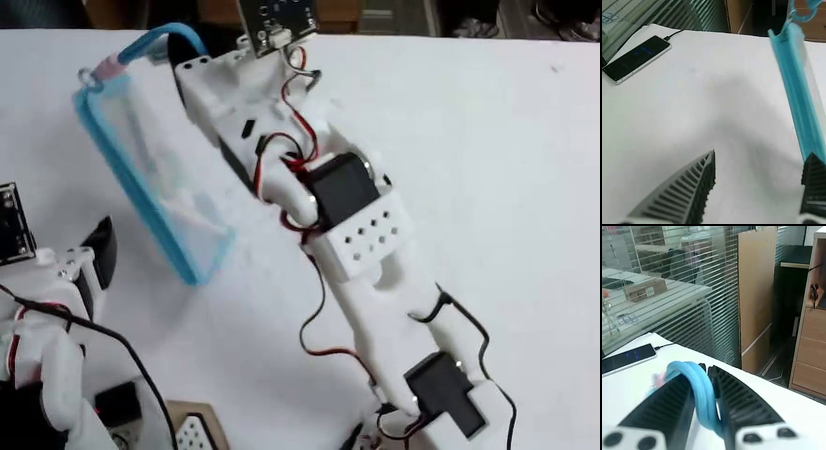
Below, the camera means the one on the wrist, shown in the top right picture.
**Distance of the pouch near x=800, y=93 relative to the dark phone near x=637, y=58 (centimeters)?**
46cm.

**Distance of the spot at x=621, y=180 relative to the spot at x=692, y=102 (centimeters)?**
19cm.

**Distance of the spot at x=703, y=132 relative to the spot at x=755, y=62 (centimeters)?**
21cm.

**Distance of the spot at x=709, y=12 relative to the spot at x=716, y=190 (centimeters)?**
94cm.

